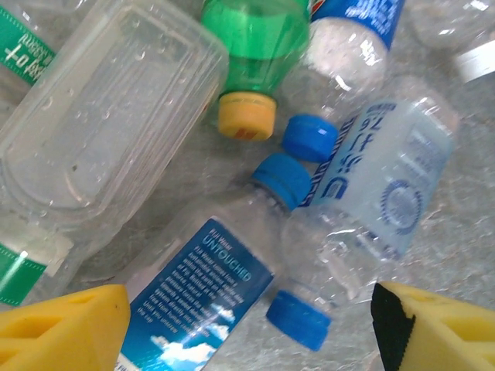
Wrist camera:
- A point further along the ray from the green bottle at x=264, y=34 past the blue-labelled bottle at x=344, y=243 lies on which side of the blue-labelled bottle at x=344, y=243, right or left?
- right
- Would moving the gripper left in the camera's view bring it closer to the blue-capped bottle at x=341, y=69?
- no
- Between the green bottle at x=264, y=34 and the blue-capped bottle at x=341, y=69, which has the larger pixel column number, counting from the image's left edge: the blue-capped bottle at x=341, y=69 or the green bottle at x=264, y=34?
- the blue-capped bottle
